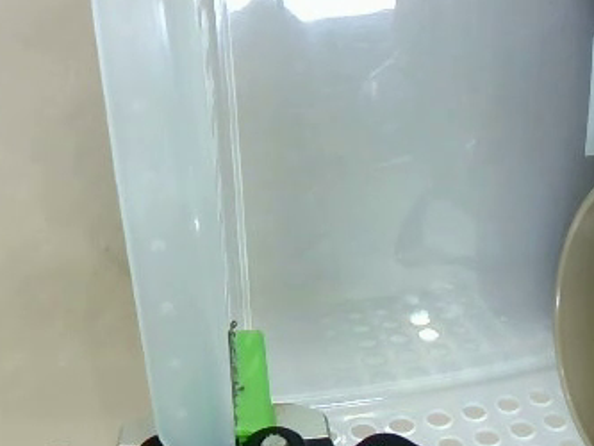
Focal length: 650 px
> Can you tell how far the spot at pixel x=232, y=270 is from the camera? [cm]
19
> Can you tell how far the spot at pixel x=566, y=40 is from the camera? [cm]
17
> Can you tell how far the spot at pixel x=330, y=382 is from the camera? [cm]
21
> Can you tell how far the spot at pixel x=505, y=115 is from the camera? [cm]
18
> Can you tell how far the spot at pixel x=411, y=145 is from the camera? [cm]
18
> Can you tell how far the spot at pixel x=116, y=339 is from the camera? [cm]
20
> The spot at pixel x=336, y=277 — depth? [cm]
19
